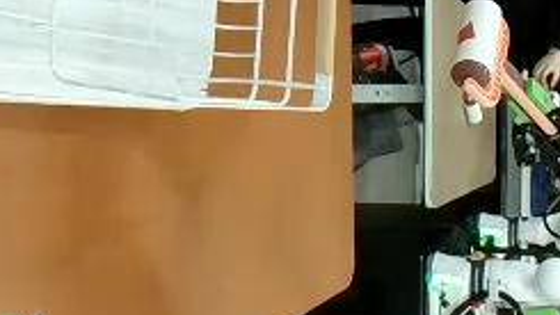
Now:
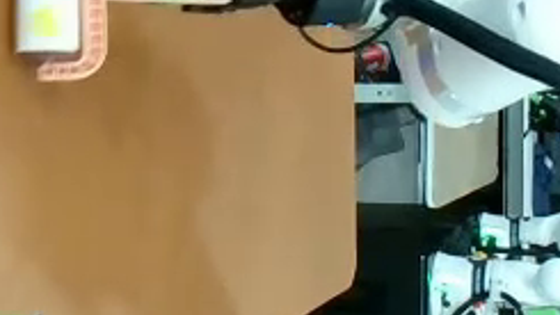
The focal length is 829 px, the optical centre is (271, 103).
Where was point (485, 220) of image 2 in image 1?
[484, 220]
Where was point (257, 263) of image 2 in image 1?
[254, 264]
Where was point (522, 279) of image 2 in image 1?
[520, 279]
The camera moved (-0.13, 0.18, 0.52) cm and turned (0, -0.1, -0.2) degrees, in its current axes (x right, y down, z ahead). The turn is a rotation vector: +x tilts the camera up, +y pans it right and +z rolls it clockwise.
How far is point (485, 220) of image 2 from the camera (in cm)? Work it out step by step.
In image 1: (484, 220)
Lens distortion: too large to triangulate
Estimated depth ≈ 239.4 cm
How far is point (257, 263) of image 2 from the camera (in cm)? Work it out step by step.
In image 1: (254, 264)
Lens distortion: small
Corrected for the turn = (254, 264) rotated by (0, 0.1, 0.2) degrees = (255, 264)
Parallax in x = 255 − 257 = -2 px, too small to triangulate
Estimated depth ≈ 90.3 cm
